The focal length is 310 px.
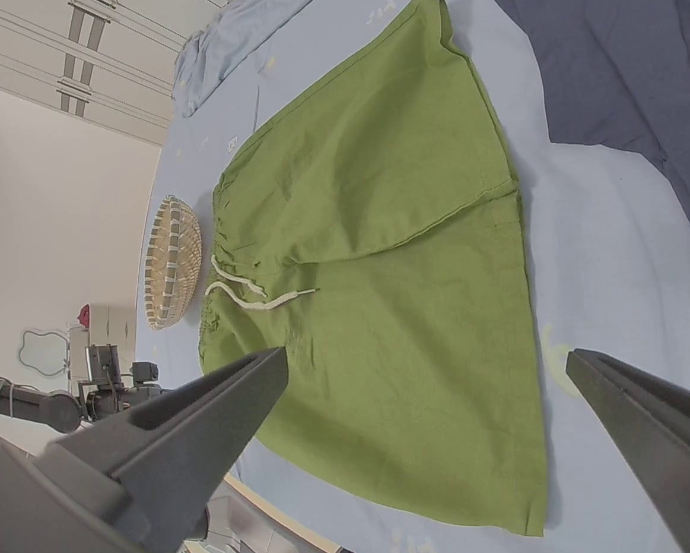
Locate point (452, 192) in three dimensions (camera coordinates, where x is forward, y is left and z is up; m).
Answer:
(0.223, -0.083, 0.064)

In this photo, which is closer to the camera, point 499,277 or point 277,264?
point 499,277

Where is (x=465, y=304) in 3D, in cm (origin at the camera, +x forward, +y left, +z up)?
(22.5, -9.0, -2.4)

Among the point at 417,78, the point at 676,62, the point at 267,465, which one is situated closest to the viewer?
the point at 676,62

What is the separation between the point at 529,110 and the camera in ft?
0.61

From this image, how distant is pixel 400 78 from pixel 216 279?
0.41 m

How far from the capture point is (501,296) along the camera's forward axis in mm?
202

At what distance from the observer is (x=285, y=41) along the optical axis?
1.692ft

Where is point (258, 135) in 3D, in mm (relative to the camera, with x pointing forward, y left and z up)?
(473, 150, 222)

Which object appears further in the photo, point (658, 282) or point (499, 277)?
point (499, 277)

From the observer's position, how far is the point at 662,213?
0.12 meters

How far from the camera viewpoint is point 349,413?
0.30m

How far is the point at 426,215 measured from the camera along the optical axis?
23.8 cm

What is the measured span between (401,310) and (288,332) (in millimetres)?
164

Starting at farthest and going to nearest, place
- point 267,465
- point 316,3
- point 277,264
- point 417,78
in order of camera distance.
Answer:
point 316,3, point 267,465, point 277,264, point 417,78

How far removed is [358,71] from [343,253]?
0.761 ft

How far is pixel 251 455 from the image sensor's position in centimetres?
44.6

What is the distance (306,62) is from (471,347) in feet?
1.60

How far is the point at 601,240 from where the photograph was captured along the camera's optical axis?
0.15 metres

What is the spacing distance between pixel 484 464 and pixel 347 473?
0.441 feet

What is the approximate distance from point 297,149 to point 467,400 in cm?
34.2

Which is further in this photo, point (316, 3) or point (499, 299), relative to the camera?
point (316, 3)

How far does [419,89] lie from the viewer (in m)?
0.26
